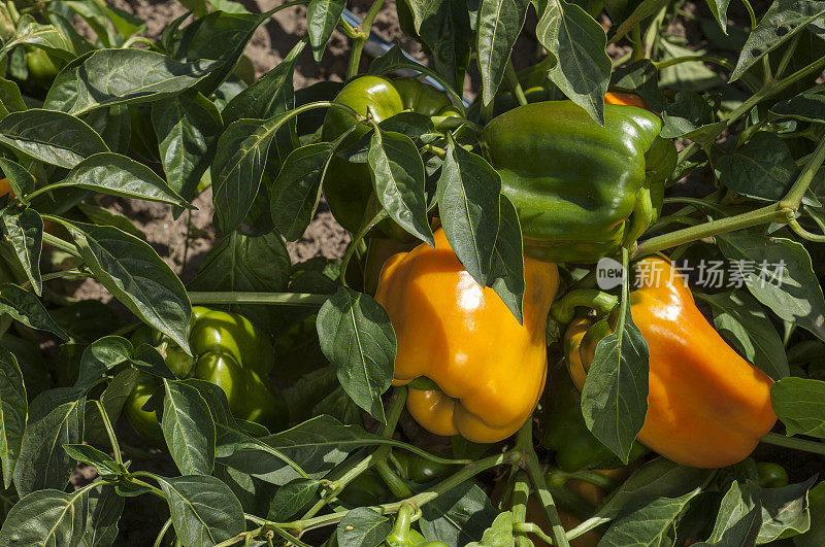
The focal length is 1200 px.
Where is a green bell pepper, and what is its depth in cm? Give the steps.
Pixel: (581, 175)
Opposite edges: (484, 150), (663, 196)
Size in the image = √((663 - 484)² + (196 - 150)²) = 185 px
True size ≈ 8.5 cm
Depth = focal length × true size / size in the image = 1200 × 8.5 / 185 = 55.1 cm
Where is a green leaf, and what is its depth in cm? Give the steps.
Pixel: (617, 384)
Opposite edges: (613, 450), (625, 275)
Size in the image = √((625 - 613)² + (450 - 275)²) = 175 px
True size ≈ 7.7 cm
Depth = focal length × true size / size in the image = 1200 × 7.7 / 175 = 52.8 cm
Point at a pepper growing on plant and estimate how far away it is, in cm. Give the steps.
Pixel: (684, 375)
Opposite edges: (566, 297), (750, 451)
Size in the image = √((750 - 566)² + (451 - 297)²) = 240 px
True size ≈ 11.6 cm
Depth = focal length × true size / size in the image = 1200 × 11.6 / 240 = 58.0 cm
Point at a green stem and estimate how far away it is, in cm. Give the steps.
Pixel: (415, 499)
Opposite edges: (278, 525), (522, 455)
Size in the image = √((522 - 278)² + (525 - 455)²) = 254 px
True size ≈ 12.3 cm
Depth = focal length × true size / size in the image = 1200 × 12.3 / 254 = 58.1 cm
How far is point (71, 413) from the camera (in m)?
0.527
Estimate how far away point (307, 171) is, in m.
0.537
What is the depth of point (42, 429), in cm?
52.8
